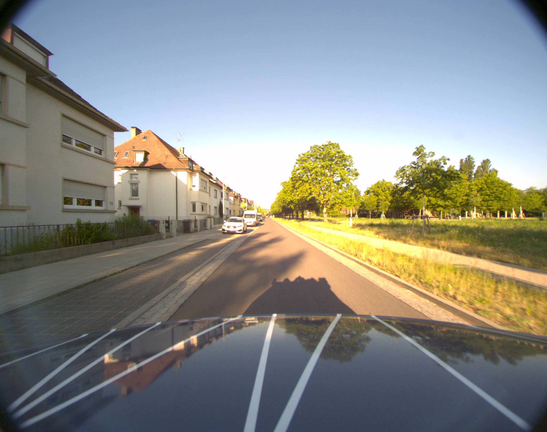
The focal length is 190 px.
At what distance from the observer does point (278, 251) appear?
30.1ft

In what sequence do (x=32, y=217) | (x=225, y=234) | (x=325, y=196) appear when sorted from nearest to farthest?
(x=32, y=217), (x=225, y=234), (x=325, y=196)

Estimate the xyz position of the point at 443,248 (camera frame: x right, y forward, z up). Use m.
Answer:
(7.01, 7.94, -1.24)

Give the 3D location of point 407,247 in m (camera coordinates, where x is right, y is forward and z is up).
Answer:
(6.33, 9.14, -1.38)

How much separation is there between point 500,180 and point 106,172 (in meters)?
58.9

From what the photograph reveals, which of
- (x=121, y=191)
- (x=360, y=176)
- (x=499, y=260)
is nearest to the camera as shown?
(x=499, y=260)

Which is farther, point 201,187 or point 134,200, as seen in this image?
point 201,187

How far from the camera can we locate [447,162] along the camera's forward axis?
392 inches

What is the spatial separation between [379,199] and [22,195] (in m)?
59.8

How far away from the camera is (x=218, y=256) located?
8070 millimetres

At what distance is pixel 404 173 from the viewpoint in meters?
11.6

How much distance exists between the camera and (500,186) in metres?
36.7

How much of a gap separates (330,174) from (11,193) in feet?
94.1

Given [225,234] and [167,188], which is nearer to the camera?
[225,234]

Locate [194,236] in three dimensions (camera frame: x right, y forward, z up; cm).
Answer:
(-618, 1475, -142)

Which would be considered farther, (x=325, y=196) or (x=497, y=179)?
(x=497, y=179)

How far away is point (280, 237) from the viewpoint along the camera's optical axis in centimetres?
1418

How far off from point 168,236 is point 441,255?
53.0 feet

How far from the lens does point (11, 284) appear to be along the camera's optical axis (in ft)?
14.7

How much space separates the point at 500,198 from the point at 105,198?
57793 millimetres

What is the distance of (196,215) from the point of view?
23525mm

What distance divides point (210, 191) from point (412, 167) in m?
27.4

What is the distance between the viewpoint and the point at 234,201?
54.2 metres
